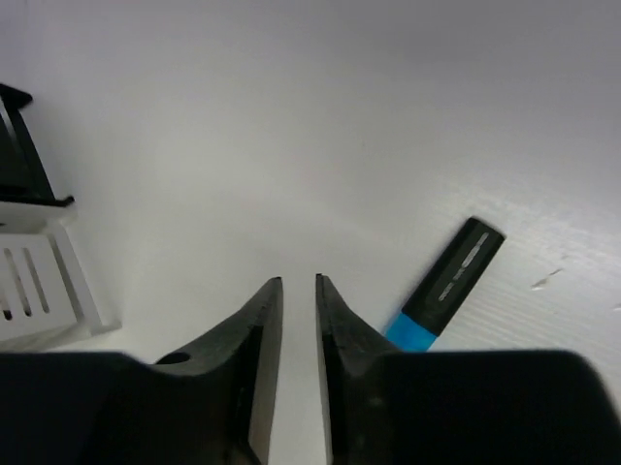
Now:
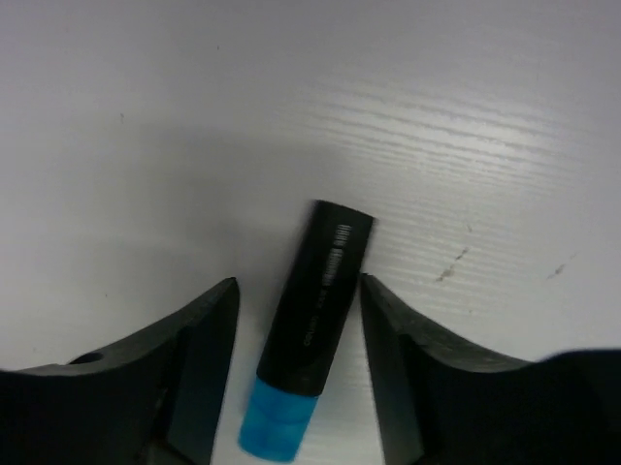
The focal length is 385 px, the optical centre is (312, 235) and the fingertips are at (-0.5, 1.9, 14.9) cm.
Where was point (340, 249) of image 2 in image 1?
[479, 246]
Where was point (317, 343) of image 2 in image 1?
[448, 299]
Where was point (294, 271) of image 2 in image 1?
[445, 255]
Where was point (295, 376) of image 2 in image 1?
[427, 316]
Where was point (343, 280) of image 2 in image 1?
[475, 267]
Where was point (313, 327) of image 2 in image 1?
[448, 290]
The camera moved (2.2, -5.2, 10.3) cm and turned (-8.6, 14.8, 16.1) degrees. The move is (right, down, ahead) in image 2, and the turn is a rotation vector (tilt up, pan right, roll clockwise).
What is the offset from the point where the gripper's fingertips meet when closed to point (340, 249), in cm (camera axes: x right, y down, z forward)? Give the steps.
In image 1: (479, 246)
Lens distortion: small
With the camera's turn undone = (479, 246) rotated by (8.6, -14.8, -16.1) degrees = (362, 159)
Shift in y = 159 - 249 = -90 px
Pixels from centre = 159 - 235 = -76 px
Depth = (focal length × move down - pixels from centre × move ahead) / shift = (385 × (-5.2) - (-76) × 10.3) / (-90) = (-2002 - (-782.8)) / (-90) = -1219.2 / (-90) = 13.5 cm
Right of the camera = (x - centre x) × depth / focal length = (340 - 312) × 13.5 / 385 = 1.0 cm
Down from the camera = (y - centre y) × depth / focal length = (249 - 235) × 13.5 / 385 = 0.5 cm
Offset = (right, down, depth) - fingertips = (1.0, 0.5, 13.5) - (-0.5, 1.9, 14.9) = (1.5, -1.4, -1.4) cm
Between the fingers? no
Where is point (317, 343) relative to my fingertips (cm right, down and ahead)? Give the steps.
In image 1: (448, 299)
Lens distortion: small
With the camera's turn undone = (448, 299) rotated by (8.6, -14.8, -16.1) degrees = (347, 215)
Shift in y = 215 - 343 = -128 px
Pixels from centre = 215 - 235 = -20 px
Depth = (focal length × move down - pixels from centre × move ahead) / shift = (385 × (-5.2) - (-20) × 10.3) / (-128) = (-2002 - (-206)) / (-128) = -1796 / (-128) = 14.0 cm
Right of the camera = (x - centre x) × depth / focal length = (317 - 312) × 14.0 / 385 = 0.2 cm
Down from the camera = (y - centre y) × depth / focal length = (343 - 235) × 14.0 / 385 = 3.9 cm
Offset = (right, down, depth) - fingertips = (0.2, 3.9, 14.0) - (-0.5, 1.9, 14.9) = (0.7, 2.0, -0.9) cm
Between the fingers? yes
